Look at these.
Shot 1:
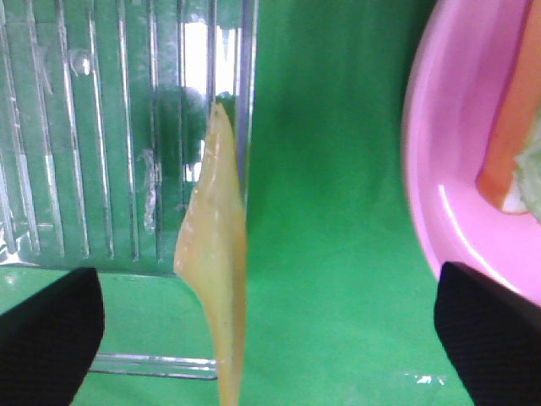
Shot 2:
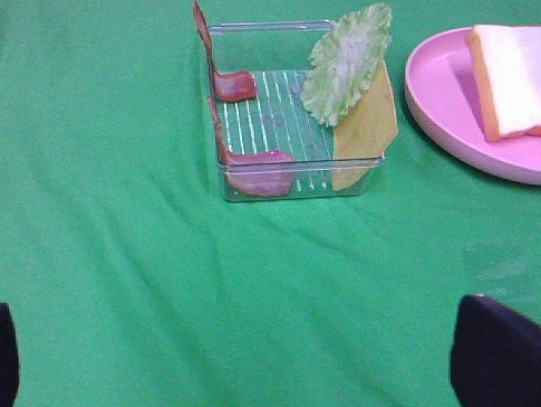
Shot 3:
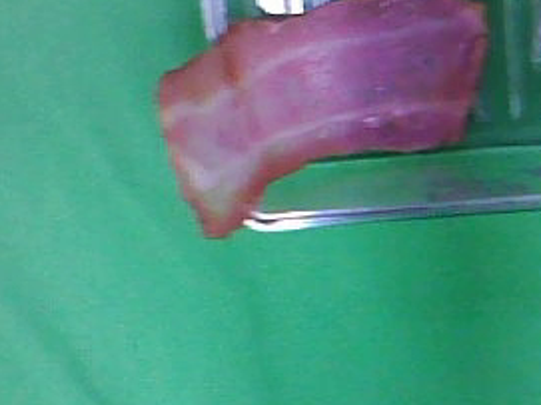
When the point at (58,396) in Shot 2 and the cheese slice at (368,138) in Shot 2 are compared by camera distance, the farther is the cheese slice at (368,138) in Shot 2.
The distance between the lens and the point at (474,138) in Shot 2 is 52.1 centimeters.
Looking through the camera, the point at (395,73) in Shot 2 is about 58.4 centimeters away.
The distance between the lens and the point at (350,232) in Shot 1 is 18.4 centimeters.
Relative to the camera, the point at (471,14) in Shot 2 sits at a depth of 66.5 centimeters.
